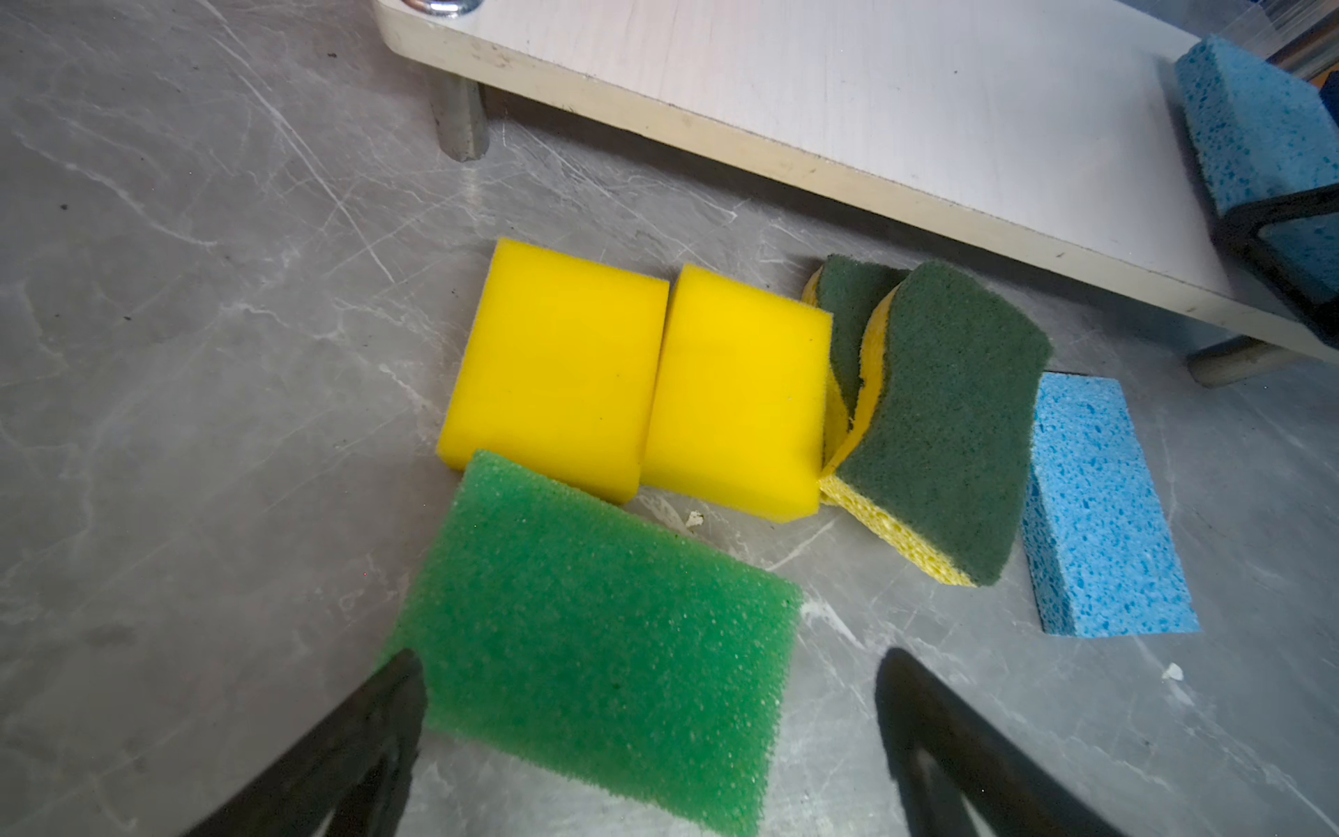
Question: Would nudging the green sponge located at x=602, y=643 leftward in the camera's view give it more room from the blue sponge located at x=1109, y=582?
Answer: yes

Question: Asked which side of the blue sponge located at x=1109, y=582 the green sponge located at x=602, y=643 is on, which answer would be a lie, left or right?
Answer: right

